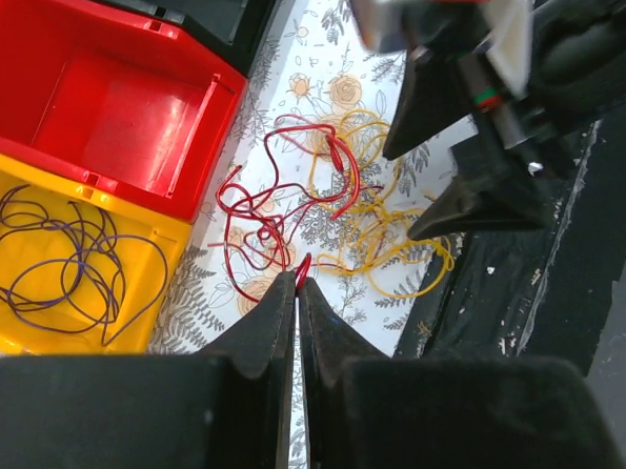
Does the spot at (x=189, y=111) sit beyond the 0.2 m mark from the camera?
Yes.
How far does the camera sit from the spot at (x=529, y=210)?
0.200 m.
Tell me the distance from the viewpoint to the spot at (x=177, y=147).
0.344 m.
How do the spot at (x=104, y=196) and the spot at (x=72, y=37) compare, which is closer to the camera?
The spot at (x=104, y=196).
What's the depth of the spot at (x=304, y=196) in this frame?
0.341 m.
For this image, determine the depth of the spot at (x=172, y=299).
0.338 m.
